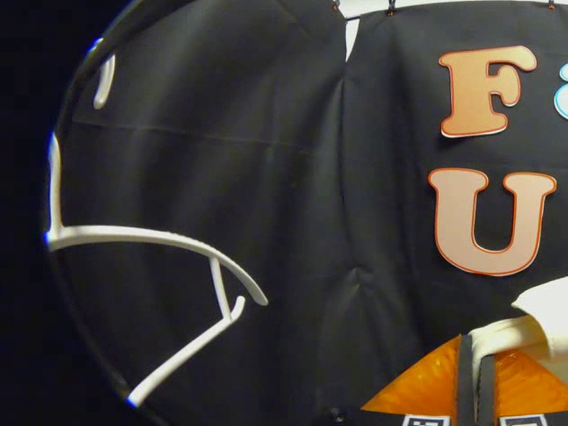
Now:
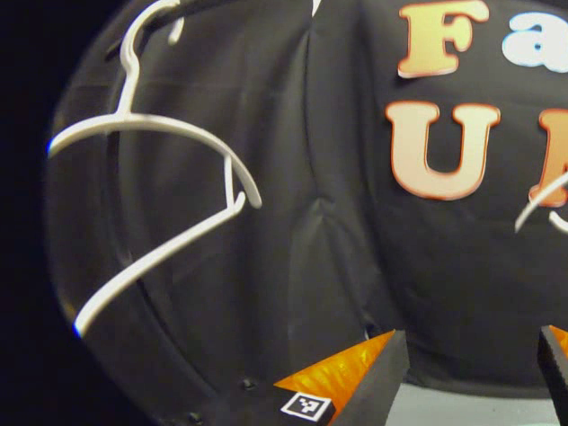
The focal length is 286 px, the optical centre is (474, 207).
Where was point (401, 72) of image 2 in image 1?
[444, 131]
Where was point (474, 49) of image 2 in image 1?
[524, 104]
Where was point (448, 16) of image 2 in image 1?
[493, 65]
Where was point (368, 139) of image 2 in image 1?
[409, 205]
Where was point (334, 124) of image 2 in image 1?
[373, 186]
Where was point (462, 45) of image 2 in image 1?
[510, 99]
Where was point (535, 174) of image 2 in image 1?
out of view
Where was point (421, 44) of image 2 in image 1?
[465, 99]
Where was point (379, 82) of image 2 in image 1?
[421, 141]
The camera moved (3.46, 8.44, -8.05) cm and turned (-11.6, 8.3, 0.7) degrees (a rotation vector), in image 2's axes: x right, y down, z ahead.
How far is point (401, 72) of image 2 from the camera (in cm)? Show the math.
In image 1: (444, 131)
Lens distortion: too large to triangulate
Depth by eye ≈ 81.6 cm
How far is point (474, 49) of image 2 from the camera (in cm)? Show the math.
In image 1: (524, 104)
Lens distortion: too large to triangulate
Depth by eye ≈ 80.5 cm
